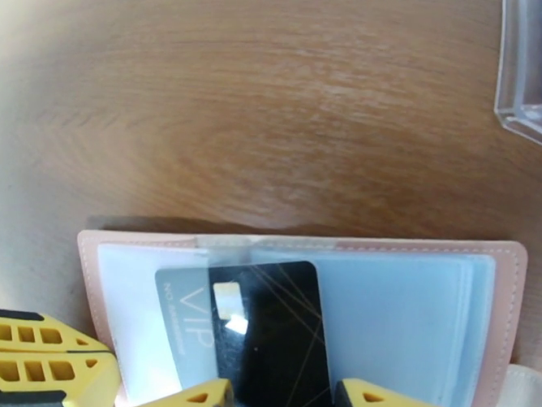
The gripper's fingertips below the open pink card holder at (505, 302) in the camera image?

yes

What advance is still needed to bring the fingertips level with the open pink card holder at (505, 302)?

roughly 0.8 cm

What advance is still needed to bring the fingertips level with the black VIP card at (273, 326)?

roughly 1.3 cm

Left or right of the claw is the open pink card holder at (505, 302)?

right

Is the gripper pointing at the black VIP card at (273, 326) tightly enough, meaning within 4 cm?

yes

